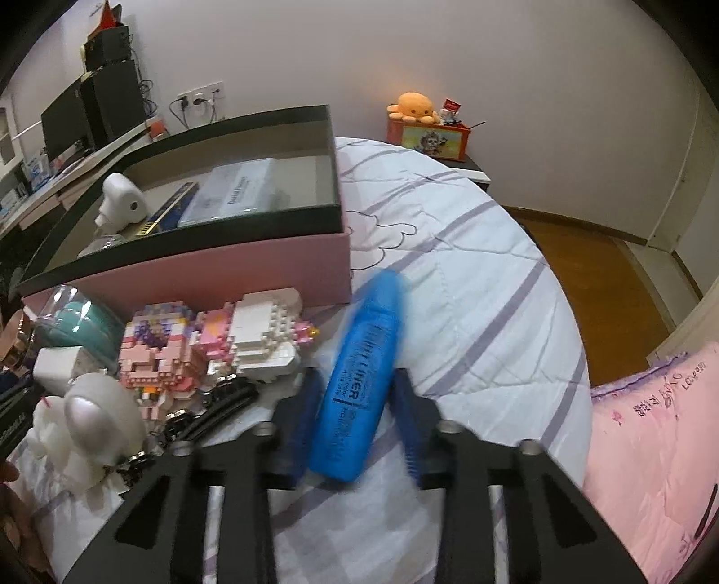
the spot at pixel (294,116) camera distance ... 249 mm
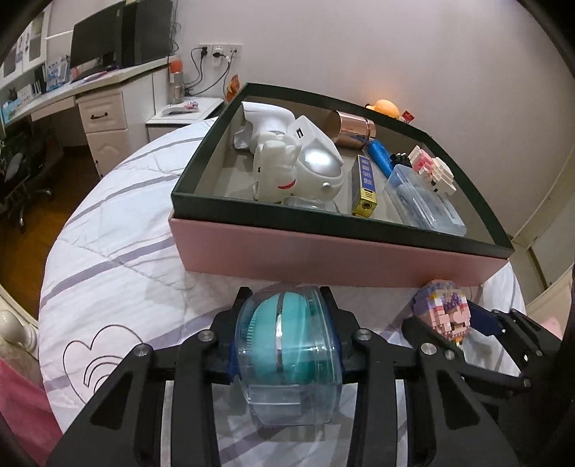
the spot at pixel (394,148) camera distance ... 285 mm
